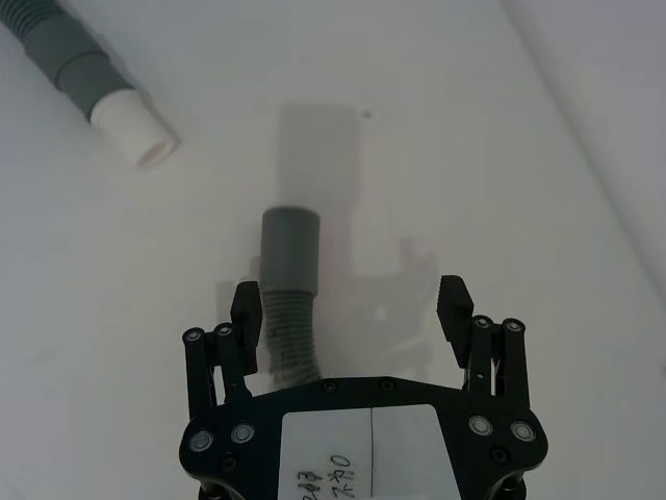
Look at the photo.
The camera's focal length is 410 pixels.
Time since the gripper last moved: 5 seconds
Q: distance between the point at (289, 245) and pixel (328, 484)? Use millimetres. Answer: About 129 millimeters
the depth at pixel (157, 347)? Use millimetres. Answer: About 187 millimeters
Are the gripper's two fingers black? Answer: Yes, both of the gripper's fingers are black.
Which is nearer to the camera, would you say: pixel (201, 332) or pixel (6, 129)? Answer: Pixel (201, 332)
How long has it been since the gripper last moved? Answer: It has been 5 seconds since the gripper last moved.
Taking 480 millimeters as the threshold, is the point at (289, 245) beyond it from the camera? Answer: No
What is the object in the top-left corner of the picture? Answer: A grey hose with a white end
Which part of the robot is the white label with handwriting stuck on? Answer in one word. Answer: Gripper
